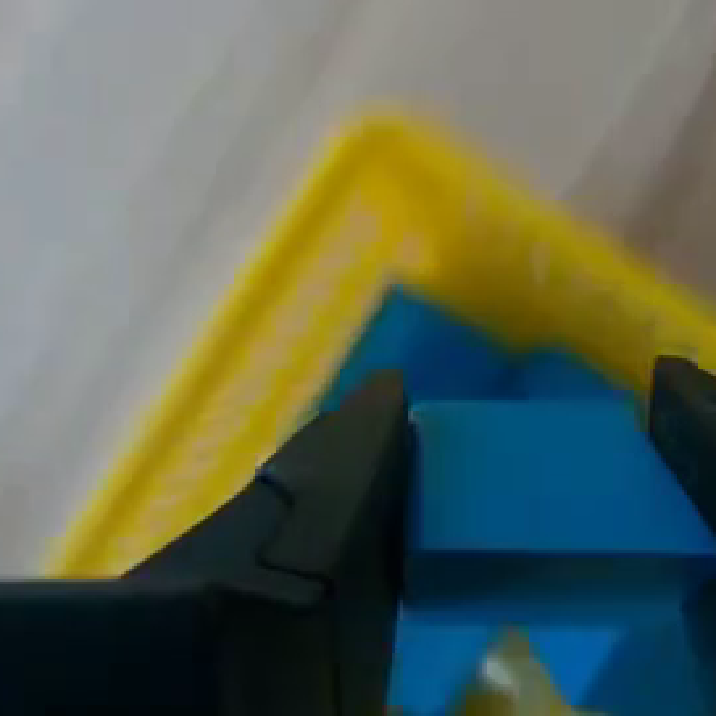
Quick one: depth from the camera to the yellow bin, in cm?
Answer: 14
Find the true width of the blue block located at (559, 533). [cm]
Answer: 3
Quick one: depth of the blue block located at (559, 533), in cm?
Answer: 8
